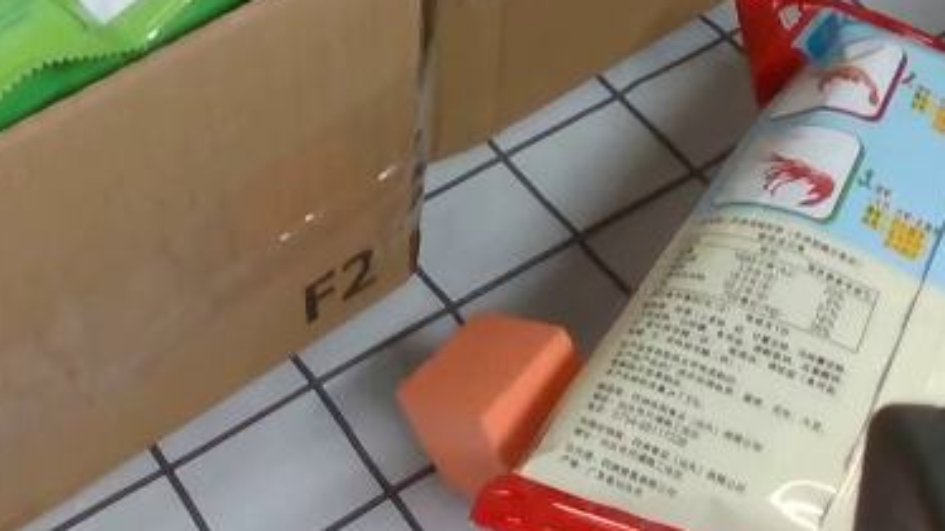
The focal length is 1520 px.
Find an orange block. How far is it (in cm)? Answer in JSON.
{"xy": [478, 400], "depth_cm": 40.2}
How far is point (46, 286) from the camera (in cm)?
34.6
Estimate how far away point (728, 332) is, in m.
0.387
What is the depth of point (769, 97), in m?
0.494
